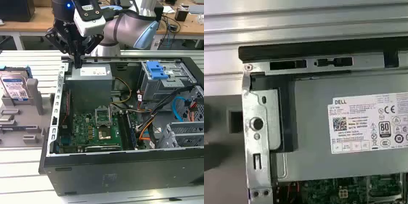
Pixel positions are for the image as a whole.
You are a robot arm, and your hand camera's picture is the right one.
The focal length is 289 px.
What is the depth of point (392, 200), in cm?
35.4
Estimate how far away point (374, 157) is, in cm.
22.0
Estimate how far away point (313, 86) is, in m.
0.220
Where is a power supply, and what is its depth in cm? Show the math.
Location: (369, 125)
Opposite edges: (356, 72), (363, 175)
Size in pixels = sqrt((363 - 356)**2 + (175 - 72)**2) = 103 px
True size ~ 7.9 cm
Distance from the camera = focal length * true size / size in pixels = 289 * 7.9 / 103 = 22.2 cm
